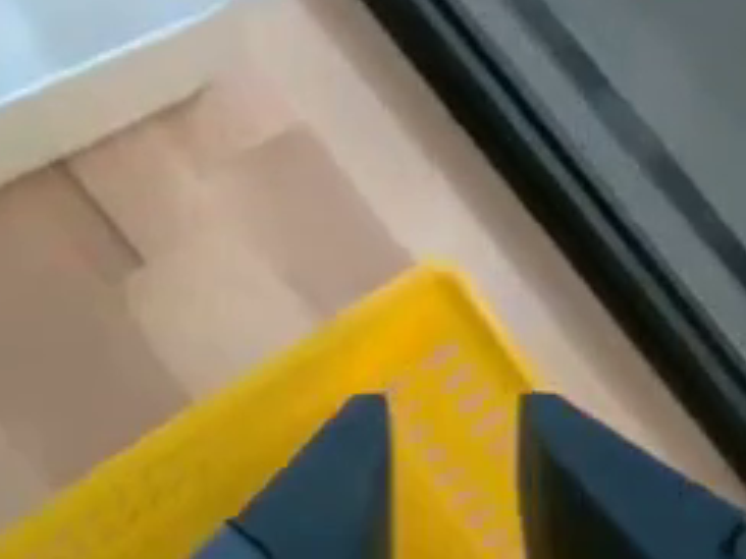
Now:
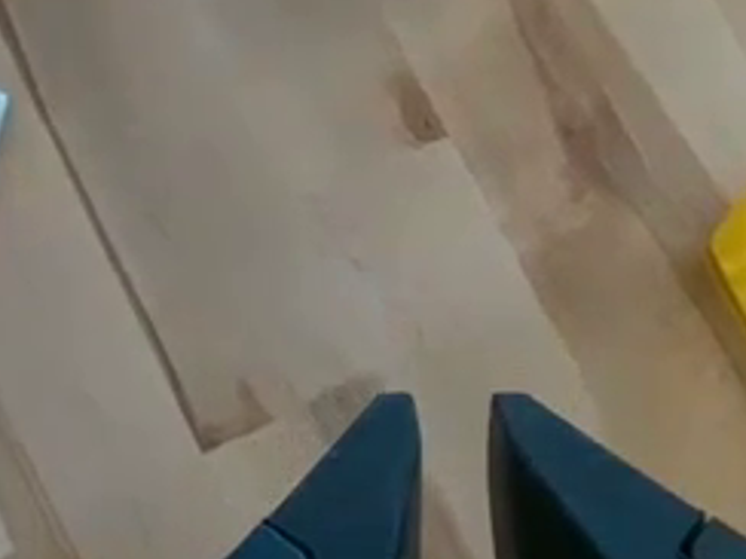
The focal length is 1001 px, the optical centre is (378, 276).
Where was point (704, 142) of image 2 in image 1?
out of view
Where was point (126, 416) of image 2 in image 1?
out of view
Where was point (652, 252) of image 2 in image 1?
out of view
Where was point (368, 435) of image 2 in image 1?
on the gripper
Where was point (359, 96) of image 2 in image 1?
out of view
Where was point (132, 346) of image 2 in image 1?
out of view
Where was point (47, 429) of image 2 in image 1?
out of view
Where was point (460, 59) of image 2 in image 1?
out of view
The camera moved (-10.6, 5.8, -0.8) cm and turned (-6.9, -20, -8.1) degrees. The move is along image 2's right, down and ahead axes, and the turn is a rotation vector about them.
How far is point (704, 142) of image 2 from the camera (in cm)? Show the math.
In image 1: out of view, so can't triangulate
Estimated depth ≈ 26.2 cm
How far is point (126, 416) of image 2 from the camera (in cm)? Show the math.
In image 1: out of view, so can't triangulate
Estimated depth ≈ 22.0 cm
